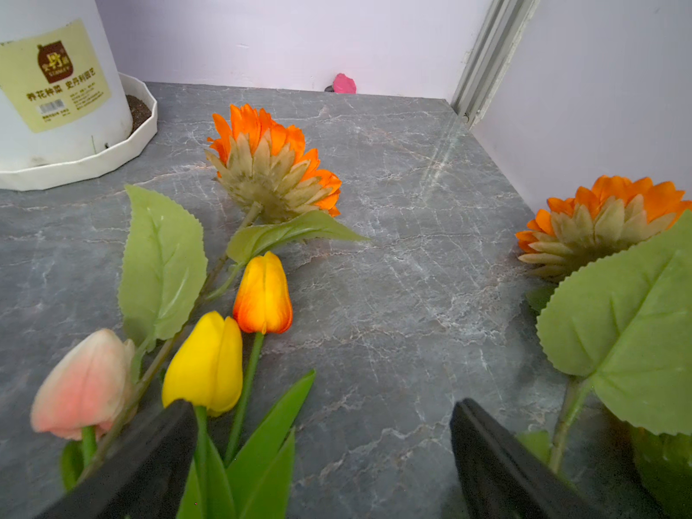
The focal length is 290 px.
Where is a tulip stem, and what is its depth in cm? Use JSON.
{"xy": [259, 336], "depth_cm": 15.8}
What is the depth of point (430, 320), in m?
0.193
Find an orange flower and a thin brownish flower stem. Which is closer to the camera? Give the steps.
Orange flower: pixel (267, 171), depth ≈ 18.0 cm
Thin brownish flower stem: pixel (167, 348), depth ≈ 14.7 cm
Comparison: 14.7 < 18.0
Closer to the camera: thin brownish flower stem
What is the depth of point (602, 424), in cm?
16.4
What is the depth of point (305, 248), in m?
0.218
